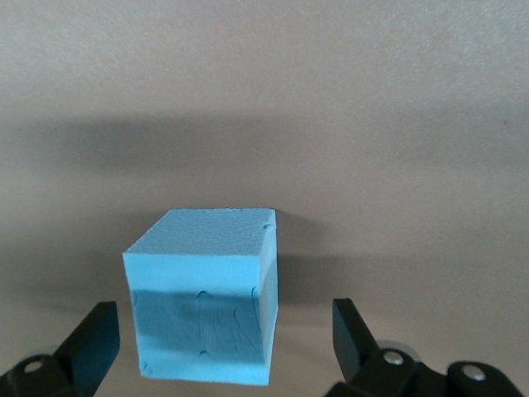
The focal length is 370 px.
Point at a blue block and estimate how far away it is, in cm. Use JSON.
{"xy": [201, 269], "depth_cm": 13.8}
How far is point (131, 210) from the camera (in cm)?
20.7
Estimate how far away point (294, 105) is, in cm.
17.9
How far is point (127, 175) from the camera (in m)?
0.202
